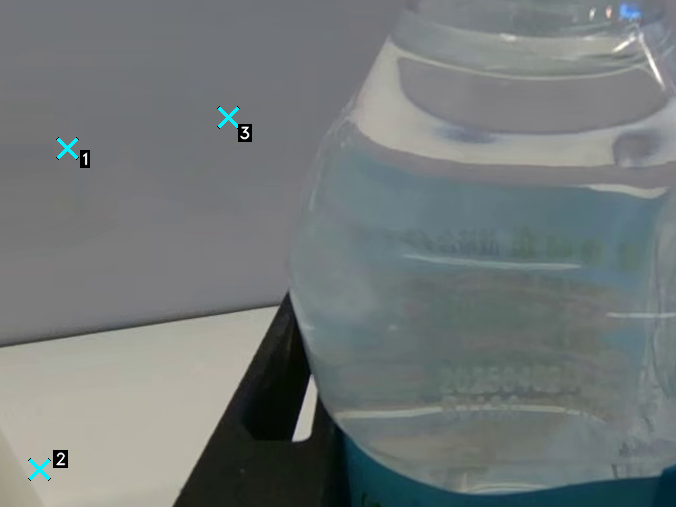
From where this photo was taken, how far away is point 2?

Roughly 8.6 inches

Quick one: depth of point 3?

Roughly 8.1 inches

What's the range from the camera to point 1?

Roughly 8.1 inches

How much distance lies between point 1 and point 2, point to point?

Roughly 3.9 inches

